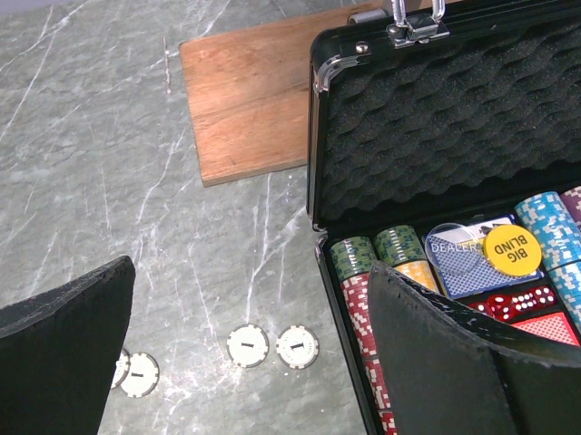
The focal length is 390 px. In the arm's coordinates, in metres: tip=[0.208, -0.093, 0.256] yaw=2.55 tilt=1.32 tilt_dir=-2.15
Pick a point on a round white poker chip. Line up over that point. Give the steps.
Round white poker chip: at (247, 339)
Going straight down, the gripper lands at: (272, 347)
Gap right in the image ≈ -0.024 m
Gap up in the image ≈ 0.008 m
Image right, in the arm's axes = (cos(yaw), sin(yaw)) = (cos(2.55), sin(2.55)) = (-0.830, 0.558)
Image up, in the arm's axes = (-sin(yaw), cos(yaw)) = (-0.558, -0.830)
Move = gap right · image right + gap up · image up = -0.024 · (-0.830, 0.558) + 0.008 · (-0.558, -0.830) = (0.015, -0.020) m
Target = tip + move = (0.208, -0.093) + (0.015, -0.020) = (0.223, -0.113) m
Length of the move = √(0.015² + (-0.020)²) = 0.025 m
Already lined up (within 0.02 m)? 0.025 ≥ 0.02, so no
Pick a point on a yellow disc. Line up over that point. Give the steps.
Yellow disc: at (512, 249)
Going straight down, the gripper lands at: (272, 347)
Gap right in the image ≈ 0.223 m
Gap up in the image ≈ 0.082 m
Image right, in the arm's axes = (cos(yaw), sin(yaw)) = (cos(2.55), sin(2.55)) = (-0.830, 0.558)
Image up, in the arm's axes = (-sin(yaw), cos(yaw)) = (-0.558, -0.830)
Move = gap right · image right + gap up · image up = 0.223 · (-0.830, 0.558) + 0.082 · (-0.558, -0.830) = (-0.231, 0.056) m
Target = tip + move = (0.208, -0.093) + (-0.231, 0.056) = (-0.023, -0.037) m
Length of the move = √((-0.231)² + 0.056²) = 0.238 m
Already lined up (within 0.02 m)? 0.238 ≥ 0.02, so no
